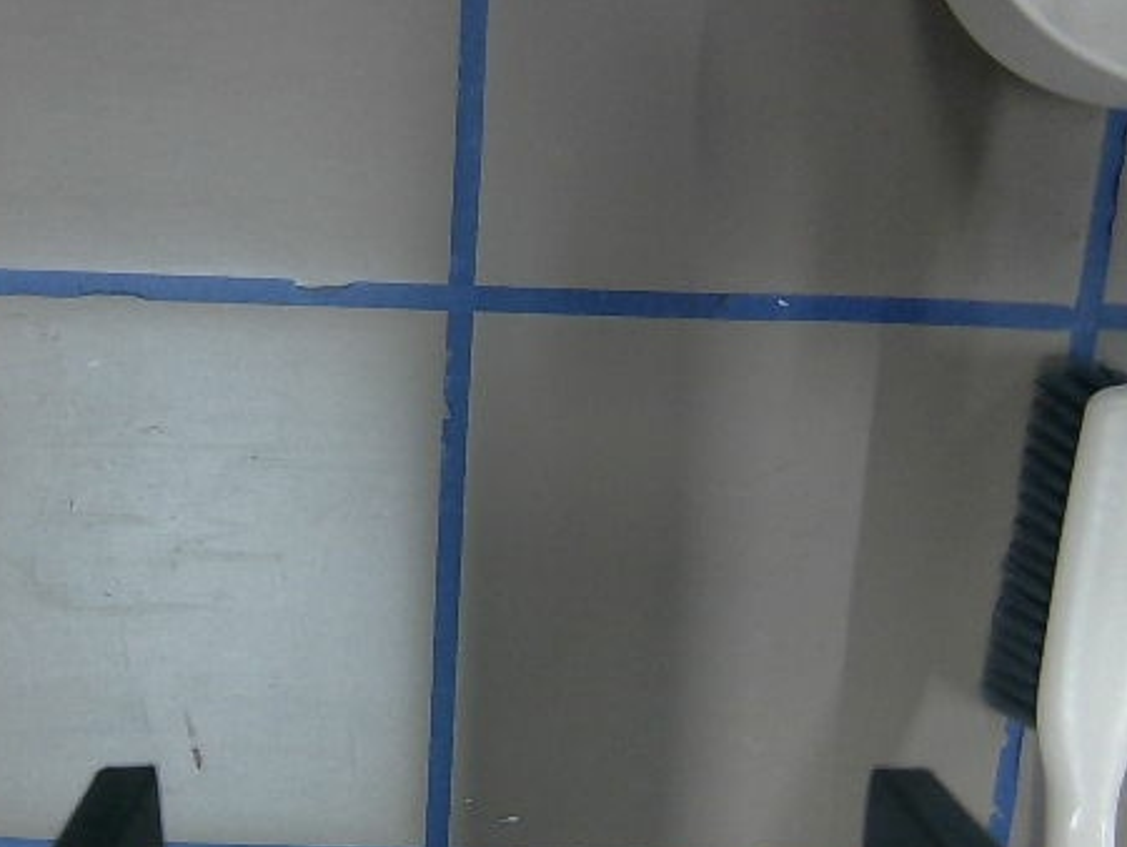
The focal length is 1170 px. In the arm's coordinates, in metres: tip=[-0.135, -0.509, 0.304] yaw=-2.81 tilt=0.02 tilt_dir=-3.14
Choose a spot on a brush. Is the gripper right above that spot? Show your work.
Brush: pixel (1078, 615)
Spot straight below the gripper: (457, 446)
Offset right in the picture ~ 0.219 m
Offset up in the picture ~ -0.055 m
Picture right, in the arm's axes = (cos(yaw), sin(yaw)) = (cos(-2.81), sin(-2.81)) = (-0.946, -0.326)
Picture up, in the arm's axes = (-sin(yaw), cos(yaw)) = (0.326, -0.946)
Move = offset right * picture right + offset up * picture up = 0.219 * (-0.946, -0.326) + (-0.055) * (0.326, -0.946) = (-0.225, -0.019) m
Target = tip + move = (-0.135, -0.509) + (-0.225, -0.019) = (-0.360, -0.528) m
Length of the move = sqrt((-0.225)**2 + (-0.019)**2) = 0.226 m
Lined up (within 0.02 m)? 0.226 >= 0.02, so no
